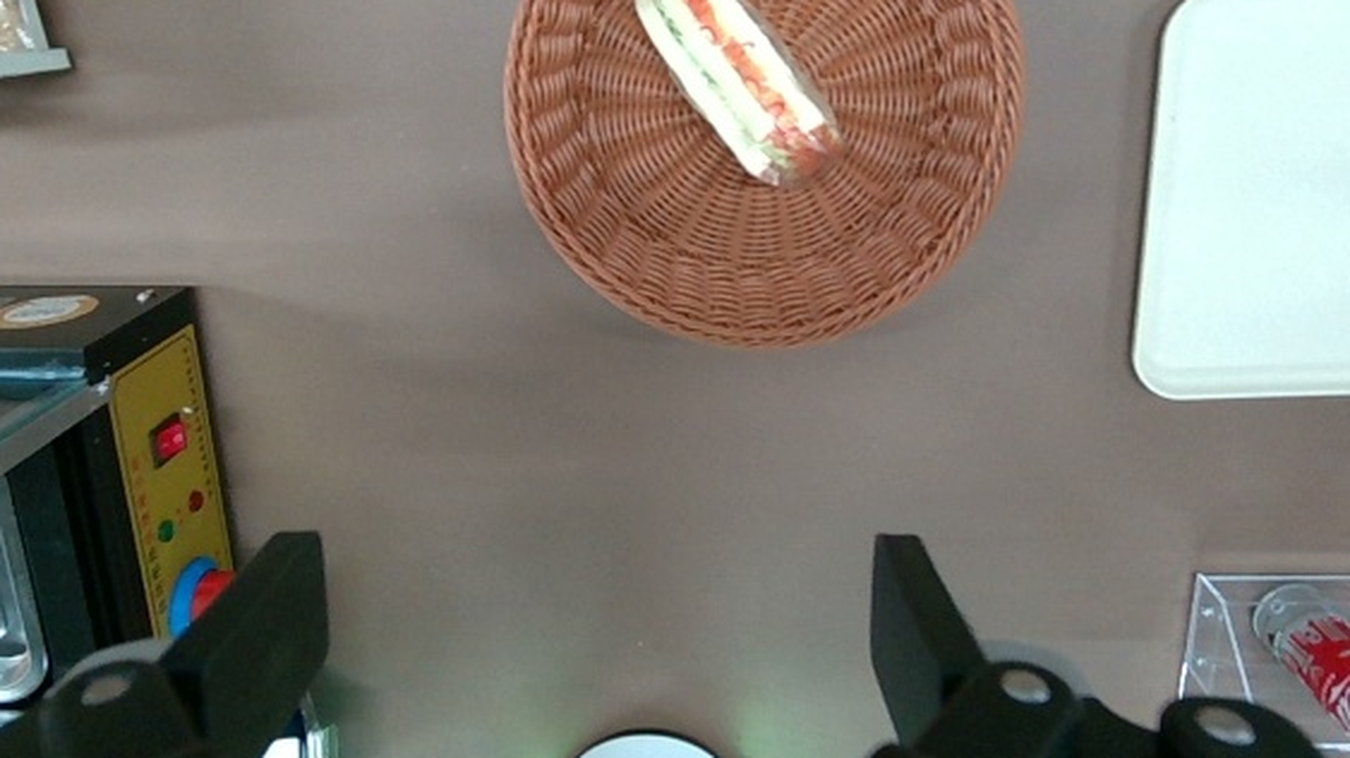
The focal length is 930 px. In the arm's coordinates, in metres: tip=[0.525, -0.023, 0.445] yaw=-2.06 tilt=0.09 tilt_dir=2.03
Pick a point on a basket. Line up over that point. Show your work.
Basket: pixel (598, 178)
Where the gripper would land: (688, 168)
Error right in the picture ≈ -0.057 m
Error up in the picture ≈ -0.005 m
Picture right, in the arm's axes = (cos(yaw), sin(yaw)) = (cos(-2.06), sin(-2.06)) = (-0.470, -0.883)
Picture up, in the arm's axes = (-sin(yaw), cos(yaw)) = (0.883, -0.470)
Move = error right × picture right + error up × picture up = -0.057 × (-0.470, -0.883) + (-0.005) × (0.883, -0.470) = (0.022, 0.053) m
New position = tip + move = (0.525, -0.023) + (0.022, 0.053) = (0.547, 0.030) m
Length of the move = √(0.022² + 0.053²) = 0.057 m
Already lined up (within 0.02 m)? 0.057 ≥ 0.02, so no
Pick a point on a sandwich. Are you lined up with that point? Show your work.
Sandwich: pixel (734, 68)
Where the gripper would land: (688, 168)
Error right in the picture ≈ 0.027 m
Error up in the picture ≈ 0.066 m
Picture right, in the arm's axes = (cos(yaw), sin(yaw)) = (cos(-2.06), sin(-2.06)) = (-0.470, -0.883)
Picture up, in the arm's axes = (-sin(yaw), cos(yaw)) = (0.883, -0.470)
Move = error right × picture right + error up × picture up = 0.027 × (-0.470, -0.883) + 0.066 × (0.883, -0.470) = (0.046, -0.055) m
New position = tip + move = (0.525, -0.023) + (0.046, -0.055) = (0.571, -0.078) m
Length of the move = √(0.046² + (-0.055)²) = 0.072 m
Lined up (within 0.02 m)? 0.072 ≥ 0.02, so no
